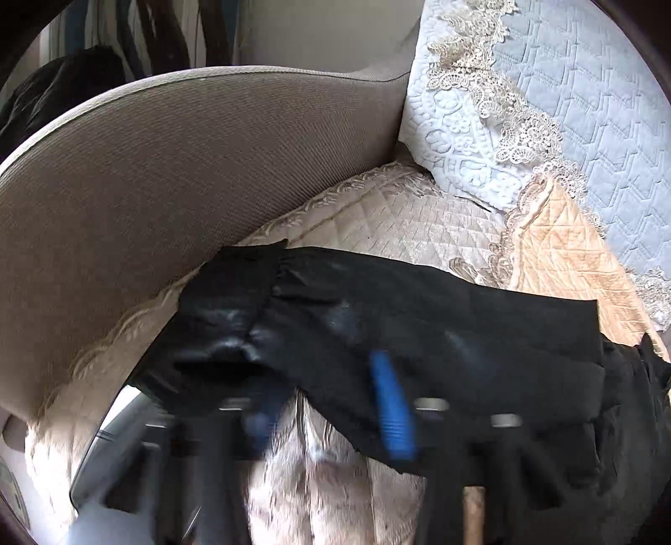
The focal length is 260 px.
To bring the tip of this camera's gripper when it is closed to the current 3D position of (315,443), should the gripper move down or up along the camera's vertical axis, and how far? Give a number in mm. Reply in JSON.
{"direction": "down", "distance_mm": 38}

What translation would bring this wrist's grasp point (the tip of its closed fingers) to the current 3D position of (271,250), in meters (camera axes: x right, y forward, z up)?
(-0.042, 0.048, 0.061)

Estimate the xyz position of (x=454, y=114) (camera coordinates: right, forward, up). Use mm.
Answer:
(163, 257, 230)

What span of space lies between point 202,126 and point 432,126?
299 mm

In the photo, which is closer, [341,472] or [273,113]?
[341,472]

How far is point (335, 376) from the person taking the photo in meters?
0.115

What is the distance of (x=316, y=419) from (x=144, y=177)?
14.9cm

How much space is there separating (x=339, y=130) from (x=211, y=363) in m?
0.233

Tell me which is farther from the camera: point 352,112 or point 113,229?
point 352,112

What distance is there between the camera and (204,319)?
129 millimetres

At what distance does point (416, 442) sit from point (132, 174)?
0.161 meters

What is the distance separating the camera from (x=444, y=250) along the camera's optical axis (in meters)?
0.212

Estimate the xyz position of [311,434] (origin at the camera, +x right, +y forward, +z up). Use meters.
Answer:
(-0.010, 0.107, -0.069)

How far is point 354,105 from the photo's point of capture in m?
0.218

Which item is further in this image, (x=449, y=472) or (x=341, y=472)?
(x=341, y=472)

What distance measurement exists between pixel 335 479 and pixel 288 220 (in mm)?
191

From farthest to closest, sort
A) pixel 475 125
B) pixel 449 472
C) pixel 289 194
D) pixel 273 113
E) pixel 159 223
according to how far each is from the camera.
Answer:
pixel 475 125 > pixel 289 194 > pixel 273 113 > pixel 159 223 > pixel 449 472

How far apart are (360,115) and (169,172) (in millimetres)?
216

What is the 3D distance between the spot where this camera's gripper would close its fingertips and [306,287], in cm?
4.6

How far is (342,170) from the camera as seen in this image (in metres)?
0.265

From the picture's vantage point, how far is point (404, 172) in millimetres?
318

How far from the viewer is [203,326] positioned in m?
0.126

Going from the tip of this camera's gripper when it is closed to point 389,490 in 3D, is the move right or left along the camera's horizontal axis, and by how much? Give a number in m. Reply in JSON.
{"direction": "right", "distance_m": 0.027}

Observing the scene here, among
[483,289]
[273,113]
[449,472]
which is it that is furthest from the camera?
[483,289]

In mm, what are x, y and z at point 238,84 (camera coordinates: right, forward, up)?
(-56, 112, 122)

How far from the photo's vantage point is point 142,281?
12.3cm

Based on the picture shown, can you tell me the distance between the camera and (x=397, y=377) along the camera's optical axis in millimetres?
93
